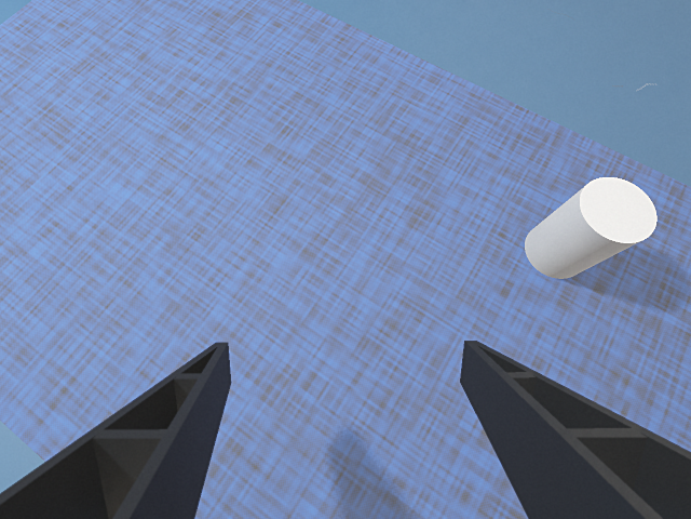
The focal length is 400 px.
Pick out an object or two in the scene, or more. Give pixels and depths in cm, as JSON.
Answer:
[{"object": "cylinder", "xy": [591, 227], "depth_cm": 16.5}]

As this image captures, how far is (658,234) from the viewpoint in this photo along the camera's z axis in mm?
218

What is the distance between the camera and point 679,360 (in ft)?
0.64

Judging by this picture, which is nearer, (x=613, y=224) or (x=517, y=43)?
(x=613, y=224)

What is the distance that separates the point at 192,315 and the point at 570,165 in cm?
21.2

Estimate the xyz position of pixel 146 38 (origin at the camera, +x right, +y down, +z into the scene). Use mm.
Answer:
(-126, -139, 240)

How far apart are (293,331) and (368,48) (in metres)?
0.18

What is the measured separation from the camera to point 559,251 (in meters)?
0.19

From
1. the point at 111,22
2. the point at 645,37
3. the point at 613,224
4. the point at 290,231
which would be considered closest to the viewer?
the point at 613,224

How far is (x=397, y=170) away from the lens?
0.721 feet

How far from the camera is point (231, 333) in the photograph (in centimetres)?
18.1

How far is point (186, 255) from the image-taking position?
0.19 metres

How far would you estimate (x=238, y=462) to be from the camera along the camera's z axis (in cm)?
16.3

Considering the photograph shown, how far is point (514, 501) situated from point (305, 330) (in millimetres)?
109

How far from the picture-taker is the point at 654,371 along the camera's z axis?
0.631 ft

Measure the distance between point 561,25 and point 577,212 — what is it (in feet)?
0.56

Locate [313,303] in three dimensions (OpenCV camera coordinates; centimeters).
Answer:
(-1.6, 2.1, 18.9)

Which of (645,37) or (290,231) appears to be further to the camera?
(645,37)
